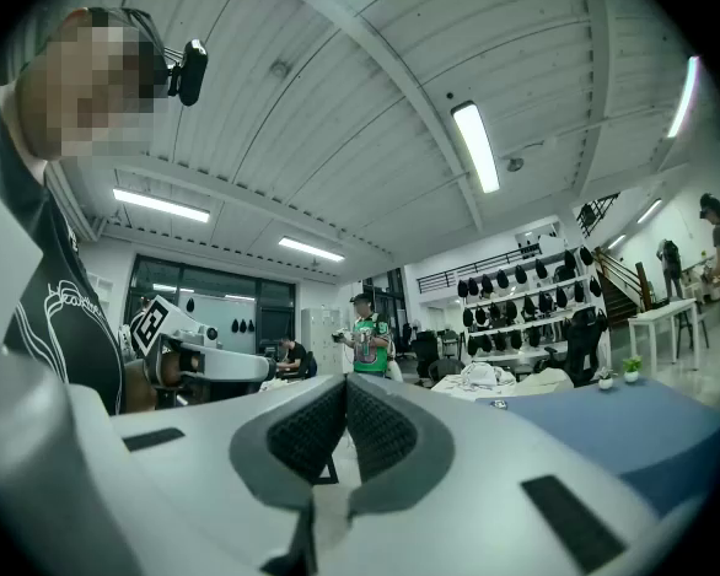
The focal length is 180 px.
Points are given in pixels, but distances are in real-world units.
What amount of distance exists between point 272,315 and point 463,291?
376.1 centimetres

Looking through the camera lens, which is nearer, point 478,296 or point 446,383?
point 446,383

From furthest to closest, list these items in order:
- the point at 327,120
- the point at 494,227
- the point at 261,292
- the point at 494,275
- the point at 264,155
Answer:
the point at 261,292 → the point at 494,227 → the point at 494,275 → the point at 264,155 → the point at 327,120

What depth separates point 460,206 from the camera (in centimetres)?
249.5

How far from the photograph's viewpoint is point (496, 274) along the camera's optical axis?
2.286 metres

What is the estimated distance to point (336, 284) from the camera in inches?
199.58

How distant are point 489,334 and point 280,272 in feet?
13.228

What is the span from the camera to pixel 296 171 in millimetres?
1694

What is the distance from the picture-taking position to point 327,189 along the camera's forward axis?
6.631 feet

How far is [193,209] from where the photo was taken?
144.3 centimetres

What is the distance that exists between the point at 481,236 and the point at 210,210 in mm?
4319

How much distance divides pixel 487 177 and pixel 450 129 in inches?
23.60

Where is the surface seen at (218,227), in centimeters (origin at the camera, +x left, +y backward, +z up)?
(217.5, -231.7, 92.9)

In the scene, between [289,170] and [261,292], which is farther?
[261,292]

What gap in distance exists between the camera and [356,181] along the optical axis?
1946 millimetres

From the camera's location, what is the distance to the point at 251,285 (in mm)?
3677

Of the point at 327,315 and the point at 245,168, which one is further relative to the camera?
the point at 327,315

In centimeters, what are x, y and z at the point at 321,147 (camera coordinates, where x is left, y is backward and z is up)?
(34.7, -146.7, 132.2)

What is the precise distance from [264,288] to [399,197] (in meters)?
3.362

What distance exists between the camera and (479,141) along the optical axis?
3.728 ft

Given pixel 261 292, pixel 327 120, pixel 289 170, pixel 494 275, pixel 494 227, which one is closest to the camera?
pixel 327 120

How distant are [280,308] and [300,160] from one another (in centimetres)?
329.9

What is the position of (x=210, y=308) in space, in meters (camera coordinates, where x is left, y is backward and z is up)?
(2.863, -2.934, -0.419)
